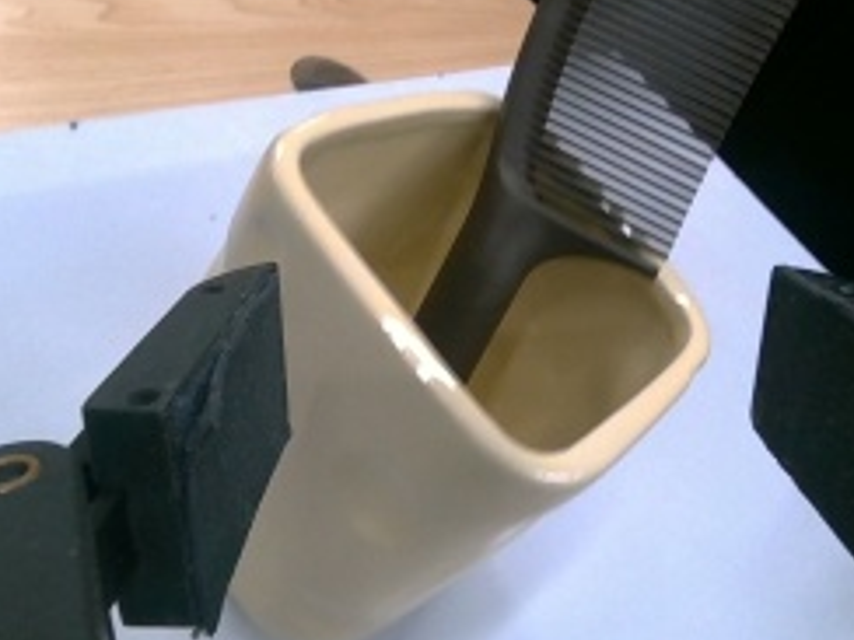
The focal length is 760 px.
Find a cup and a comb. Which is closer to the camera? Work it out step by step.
Cup: at (439, 414), depth ≈ 12.0 cm
Comb: at (614, 82), depth ≈ 15.9 cm
Depths: 12.0 < 15.9
Answer: cup
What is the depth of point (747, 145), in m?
1.178
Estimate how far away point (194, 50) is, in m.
0.352
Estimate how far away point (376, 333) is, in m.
0.123
